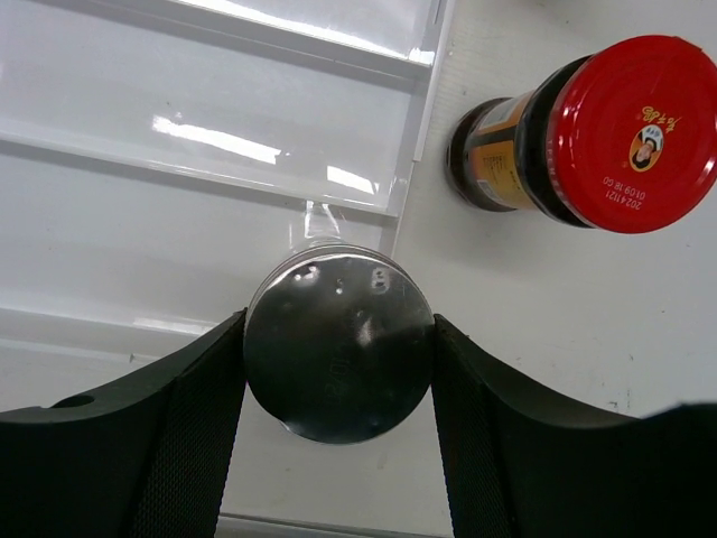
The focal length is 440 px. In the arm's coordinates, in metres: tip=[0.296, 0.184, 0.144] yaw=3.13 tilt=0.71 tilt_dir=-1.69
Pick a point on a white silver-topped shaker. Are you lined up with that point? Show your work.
White silver-topped shaker: pixel (338, 345)
Going straight down, the gripper lands at: (340, 324)
Gap right in the image ≈ -0.002 m
Gap up in the image ≈ 0.000 m
Image right, in the arm's axes = (cos(yaw), sin(yaw)) = (cos(3.13), sin(3.13)) = (-1.000, 0.012)
Image up, in the arm's axes = (-sin(yaw), cos(yaw)) = (-0.012, -1.000)
Move = gap right × image right + gap up × image up = -0.002 × (-1.000, 0.012) + 0.000 × (-0.012, -1.000) = (0.002, 0.000) m
New position = tip + move = (0.296, 0.184) + (0.002, 0.000) = (0.298, 0.184) m
Length of the move = √(0.002² + 0.000²) = 0.002 m
Lined up (within 0.02 m)? 0.002 < 0.02, so yes
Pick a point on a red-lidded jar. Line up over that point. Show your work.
Red-lidded jar: pixel (594, 140)
Going straight down, the gripper lands at: (340, 324)
Gap right in the image ≈ 0.085 m
Gap up in the image ≈ 0.062 m
Image right, in the arm's axes = (cos(yaw), sin(yaw)) = (cos(3.13), sin(3.13)) = (-1.000, 0.012)
Image up, in the arm's axes = (-sin(yaw), cos(yaw)) = (-0.012, -1.000)
Move = gap right × image right + gap up × image up = 0.085 × (-1.000, 0.012) + 0.062 × (-0.012, -1.000) = (-0.086, -0.061) m
New position = tip + move = (0.296, 0.184) + (-0.086, -0.061) = (0.210, 0.123) m
Length of the move = √((-0.086)² + (-0.061)²) = 0.105 m
Lined up already (within 0.02 m)? 0.105 ≥ 0.02, so no
